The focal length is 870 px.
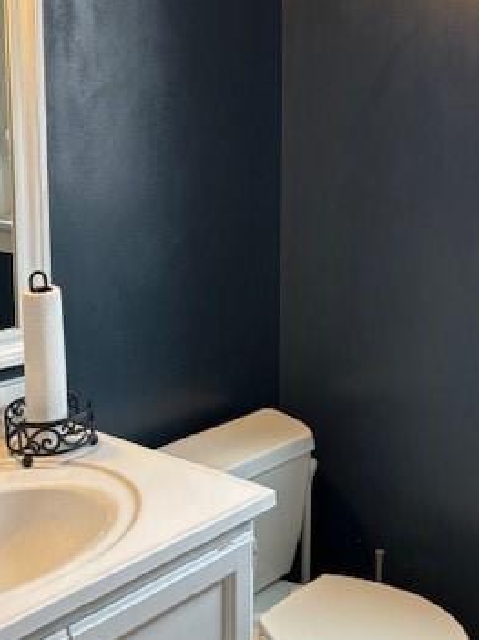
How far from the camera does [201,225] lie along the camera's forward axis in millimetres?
2016

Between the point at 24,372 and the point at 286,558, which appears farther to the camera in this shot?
the point at 286,558

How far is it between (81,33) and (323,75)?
649 millimetres

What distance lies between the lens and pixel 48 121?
5.44 ft

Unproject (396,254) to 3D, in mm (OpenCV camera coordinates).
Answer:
(369, -155, 2022)

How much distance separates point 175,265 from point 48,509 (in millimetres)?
685

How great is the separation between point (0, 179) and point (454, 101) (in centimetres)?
97

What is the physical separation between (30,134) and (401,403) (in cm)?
106

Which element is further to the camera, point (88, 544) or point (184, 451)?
point (184, 451)

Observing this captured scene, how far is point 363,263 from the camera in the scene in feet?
6.85

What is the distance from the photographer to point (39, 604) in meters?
1.13

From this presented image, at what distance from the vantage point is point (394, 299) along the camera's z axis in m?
2.05

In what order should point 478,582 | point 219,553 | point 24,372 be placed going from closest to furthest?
1. point 219,553
2. point 24,372
3. point 478,582

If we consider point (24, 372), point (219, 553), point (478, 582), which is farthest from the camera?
point (478, 582)

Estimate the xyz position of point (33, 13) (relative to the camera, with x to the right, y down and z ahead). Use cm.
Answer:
(-38, -56, 157)

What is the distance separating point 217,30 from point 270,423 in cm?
94

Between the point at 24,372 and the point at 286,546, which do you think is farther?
the point at 286,546

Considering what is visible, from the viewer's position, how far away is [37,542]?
4.83 feet

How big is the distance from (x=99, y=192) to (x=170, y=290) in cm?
30

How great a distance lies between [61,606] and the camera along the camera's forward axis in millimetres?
1144

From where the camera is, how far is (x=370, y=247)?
6.78ft

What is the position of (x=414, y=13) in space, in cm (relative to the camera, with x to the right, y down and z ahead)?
(39, -68, 188)

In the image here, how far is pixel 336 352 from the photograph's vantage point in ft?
7.18
